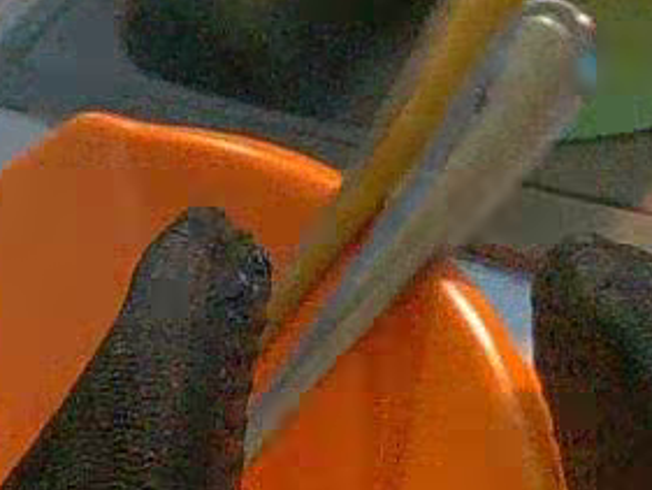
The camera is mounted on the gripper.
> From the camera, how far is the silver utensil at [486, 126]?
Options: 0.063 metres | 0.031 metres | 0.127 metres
0.127 metres
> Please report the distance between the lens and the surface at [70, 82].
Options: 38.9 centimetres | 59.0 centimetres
38.9 centimetres
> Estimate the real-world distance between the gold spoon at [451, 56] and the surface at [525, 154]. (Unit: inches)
0.7 inches
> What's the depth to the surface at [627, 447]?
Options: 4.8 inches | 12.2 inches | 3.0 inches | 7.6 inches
3.0 inches
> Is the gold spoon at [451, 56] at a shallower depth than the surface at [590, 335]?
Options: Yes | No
No
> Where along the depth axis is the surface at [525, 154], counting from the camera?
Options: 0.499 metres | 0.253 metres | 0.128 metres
0.128 metres
